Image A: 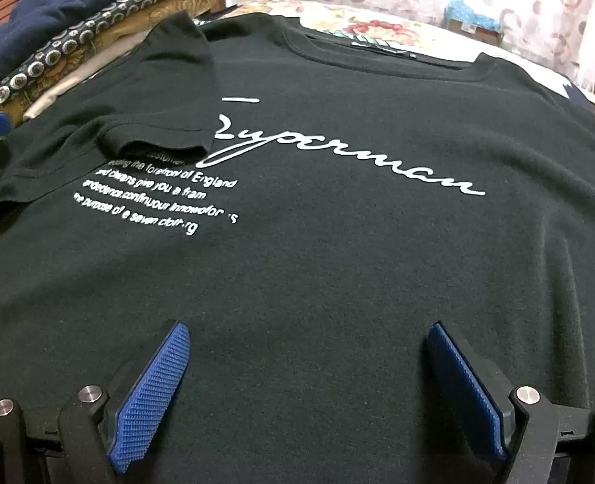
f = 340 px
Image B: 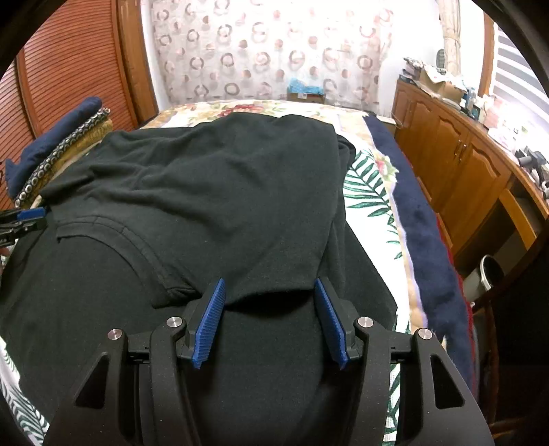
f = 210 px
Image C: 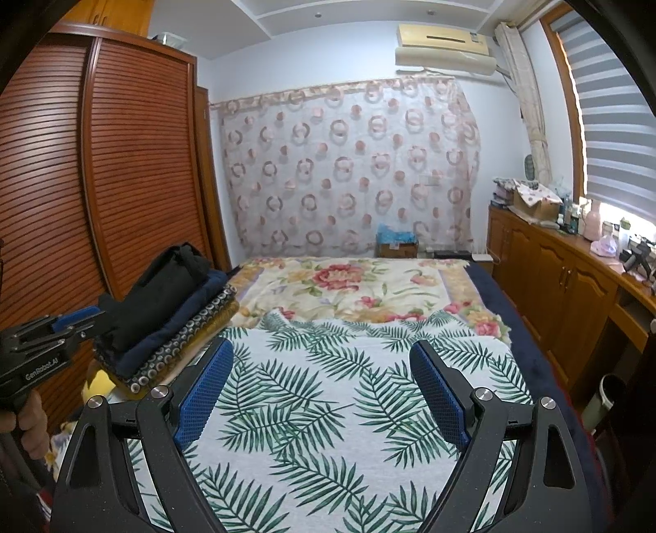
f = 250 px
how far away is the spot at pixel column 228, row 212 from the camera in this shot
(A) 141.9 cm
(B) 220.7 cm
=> B
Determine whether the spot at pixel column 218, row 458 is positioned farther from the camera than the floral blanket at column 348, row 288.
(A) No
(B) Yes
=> A
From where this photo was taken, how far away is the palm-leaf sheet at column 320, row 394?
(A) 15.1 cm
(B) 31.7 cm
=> B
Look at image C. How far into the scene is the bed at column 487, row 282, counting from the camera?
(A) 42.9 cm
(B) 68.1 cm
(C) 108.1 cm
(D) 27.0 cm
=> C
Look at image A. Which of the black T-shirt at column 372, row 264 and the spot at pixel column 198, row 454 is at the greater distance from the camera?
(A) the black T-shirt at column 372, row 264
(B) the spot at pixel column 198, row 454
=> A
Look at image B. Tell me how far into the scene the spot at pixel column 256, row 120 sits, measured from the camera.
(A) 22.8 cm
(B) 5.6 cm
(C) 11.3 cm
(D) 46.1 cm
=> A
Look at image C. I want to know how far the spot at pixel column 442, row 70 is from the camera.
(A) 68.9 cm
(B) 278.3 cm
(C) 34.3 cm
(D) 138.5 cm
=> D
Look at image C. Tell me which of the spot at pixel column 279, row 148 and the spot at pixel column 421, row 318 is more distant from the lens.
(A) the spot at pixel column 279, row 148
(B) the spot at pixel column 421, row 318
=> A
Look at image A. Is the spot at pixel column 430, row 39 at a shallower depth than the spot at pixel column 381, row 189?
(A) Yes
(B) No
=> B
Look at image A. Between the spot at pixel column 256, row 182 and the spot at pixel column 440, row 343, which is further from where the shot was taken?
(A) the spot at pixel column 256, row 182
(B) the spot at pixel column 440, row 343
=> A
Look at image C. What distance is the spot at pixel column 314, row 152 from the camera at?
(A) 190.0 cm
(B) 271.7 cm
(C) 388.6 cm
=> A
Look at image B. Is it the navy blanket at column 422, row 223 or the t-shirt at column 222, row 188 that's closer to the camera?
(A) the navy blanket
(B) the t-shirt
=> B
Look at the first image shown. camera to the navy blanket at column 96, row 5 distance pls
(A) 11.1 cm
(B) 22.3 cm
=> B
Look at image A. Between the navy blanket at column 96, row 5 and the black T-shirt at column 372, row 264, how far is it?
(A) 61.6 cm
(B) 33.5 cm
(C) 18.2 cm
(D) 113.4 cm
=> B
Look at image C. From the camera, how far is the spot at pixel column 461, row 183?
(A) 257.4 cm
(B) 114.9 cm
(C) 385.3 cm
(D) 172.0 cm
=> D
